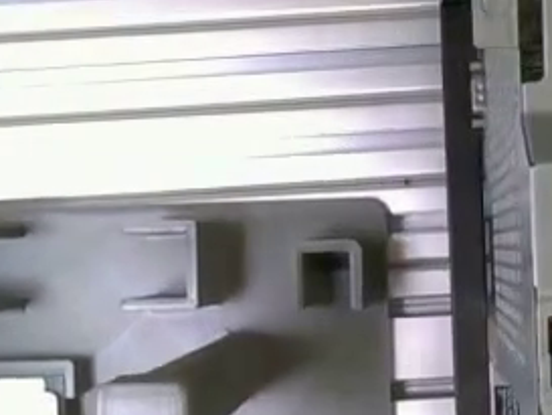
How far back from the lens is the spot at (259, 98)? Roughly 38.2 centimeters.
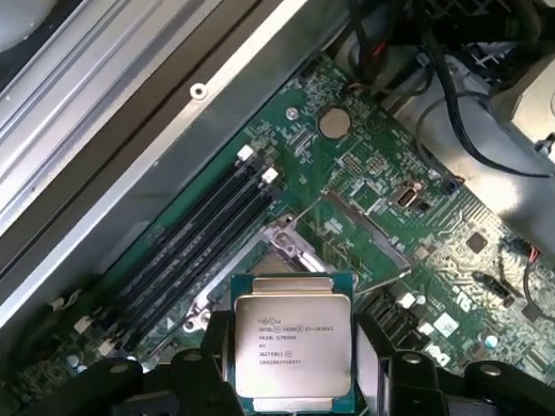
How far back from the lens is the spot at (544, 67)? Roughly 19.7 centimeters.
